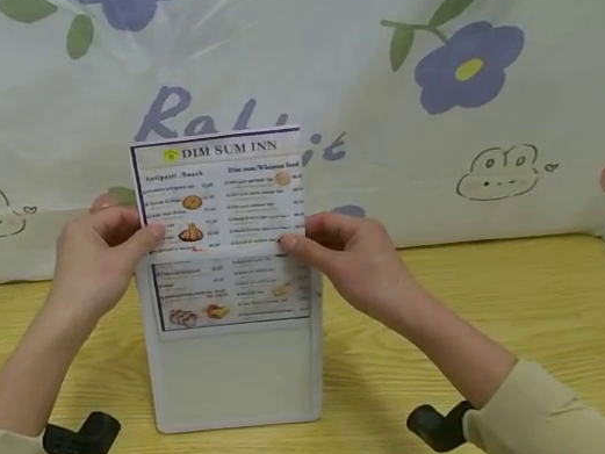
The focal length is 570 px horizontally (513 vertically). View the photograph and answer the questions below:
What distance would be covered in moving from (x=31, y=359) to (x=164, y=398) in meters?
0.208

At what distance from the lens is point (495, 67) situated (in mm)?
624

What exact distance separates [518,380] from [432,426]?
0.083 metres

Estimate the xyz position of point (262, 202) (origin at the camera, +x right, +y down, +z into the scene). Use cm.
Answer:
(-3.5, -2.3, 48.3)

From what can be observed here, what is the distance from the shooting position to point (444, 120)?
0.665 meters

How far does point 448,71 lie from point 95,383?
0.522m

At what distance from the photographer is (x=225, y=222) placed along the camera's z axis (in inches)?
19.10

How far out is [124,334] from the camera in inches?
25.60

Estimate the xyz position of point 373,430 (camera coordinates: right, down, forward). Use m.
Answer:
(0.067, 0.224, 0.587)

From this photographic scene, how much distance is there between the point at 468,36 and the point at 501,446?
41.7 cm

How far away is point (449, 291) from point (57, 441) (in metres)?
0.520

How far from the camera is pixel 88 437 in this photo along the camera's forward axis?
1.265 feet

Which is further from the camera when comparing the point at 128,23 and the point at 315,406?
the point at 315,406

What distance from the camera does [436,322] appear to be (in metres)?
0.430

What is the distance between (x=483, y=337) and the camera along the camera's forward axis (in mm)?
424

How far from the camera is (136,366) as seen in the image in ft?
2.029

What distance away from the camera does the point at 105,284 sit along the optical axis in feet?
1.336

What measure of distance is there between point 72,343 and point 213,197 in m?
0.174

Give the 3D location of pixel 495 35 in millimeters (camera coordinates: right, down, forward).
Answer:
(185, -210, 601)
